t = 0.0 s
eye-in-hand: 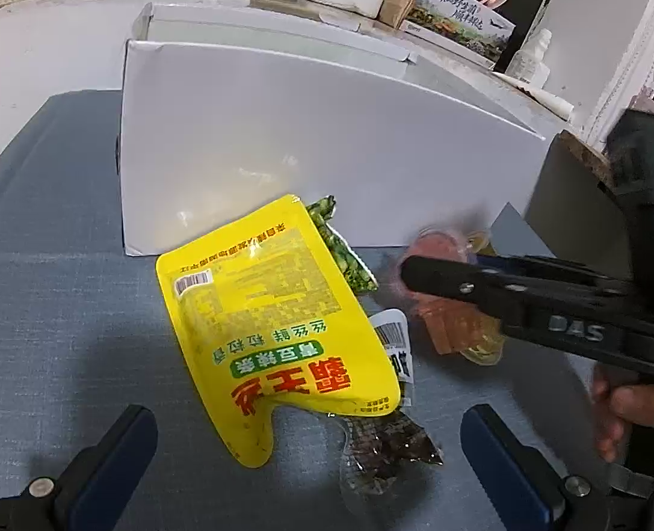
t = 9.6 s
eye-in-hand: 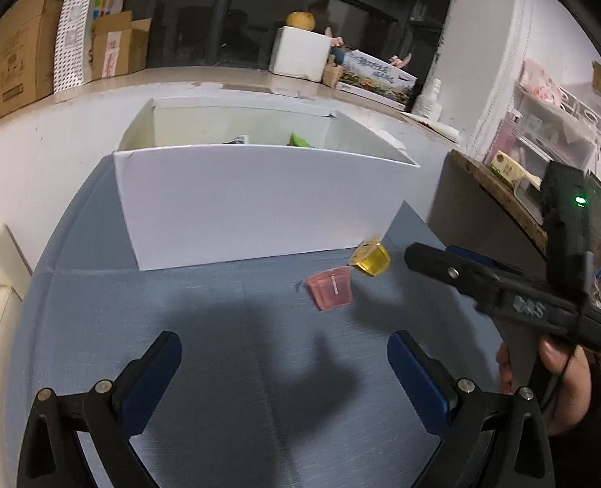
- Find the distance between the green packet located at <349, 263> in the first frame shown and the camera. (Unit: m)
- Roughly 0.205 metres from the viewpoint.
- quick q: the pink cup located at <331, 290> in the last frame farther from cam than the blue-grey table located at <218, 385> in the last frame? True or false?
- true
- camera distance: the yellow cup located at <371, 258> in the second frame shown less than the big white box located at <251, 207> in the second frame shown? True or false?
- false
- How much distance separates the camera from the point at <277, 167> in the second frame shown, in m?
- The depth is 0.183 metres.
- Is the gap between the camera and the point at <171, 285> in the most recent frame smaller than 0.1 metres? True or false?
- false
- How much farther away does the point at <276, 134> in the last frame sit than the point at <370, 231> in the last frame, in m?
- 0.075 metres.
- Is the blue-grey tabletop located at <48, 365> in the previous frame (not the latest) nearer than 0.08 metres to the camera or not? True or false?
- false
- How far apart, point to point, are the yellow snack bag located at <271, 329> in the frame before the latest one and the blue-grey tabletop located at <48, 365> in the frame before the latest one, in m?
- About 0.107 metres.
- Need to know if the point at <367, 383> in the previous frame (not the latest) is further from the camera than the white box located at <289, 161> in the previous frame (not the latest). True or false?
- false
